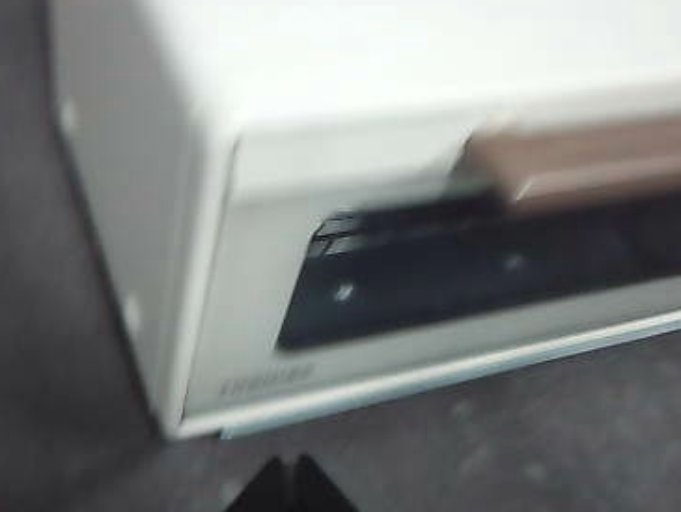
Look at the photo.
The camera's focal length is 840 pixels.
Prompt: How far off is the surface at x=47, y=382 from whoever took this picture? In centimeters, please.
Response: 37.8 cm or so.

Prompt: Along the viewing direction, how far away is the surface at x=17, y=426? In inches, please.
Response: Maybe 14.2 in.

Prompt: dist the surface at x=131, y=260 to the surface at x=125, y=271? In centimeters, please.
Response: 1.5 cm or so.

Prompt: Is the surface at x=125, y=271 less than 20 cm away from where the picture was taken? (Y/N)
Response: N

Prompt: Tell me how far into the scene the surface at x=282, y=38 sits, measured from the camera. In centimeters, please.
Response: That's 23.6 cm.

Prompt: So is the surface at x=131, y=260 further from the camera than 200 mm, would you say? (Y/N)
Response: Y

